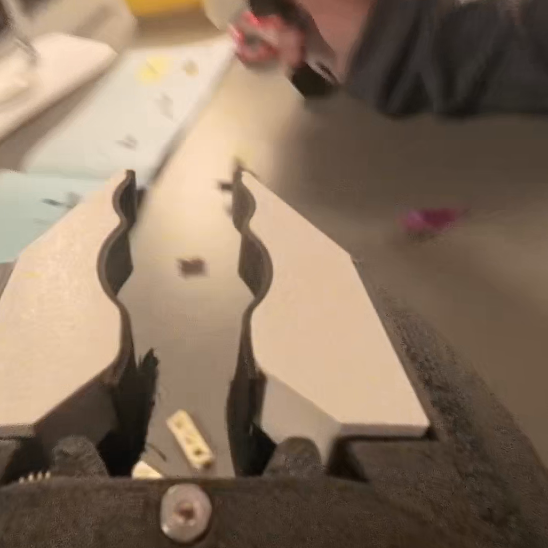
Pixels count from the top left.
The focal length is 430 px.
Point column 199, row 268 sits 23.7 cm from the camera.
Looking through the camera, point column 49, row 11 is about 56.3 cm away.
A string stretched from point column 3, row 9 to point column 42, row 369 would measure 367.0 cm.
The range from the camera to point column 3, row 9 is 253.8 cm.
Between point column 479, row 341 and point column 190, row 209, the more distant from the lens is point column 190, row 209.
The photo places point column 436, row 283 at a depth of 21.5 cm.
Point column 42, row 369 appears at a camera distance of 6.7 cm.
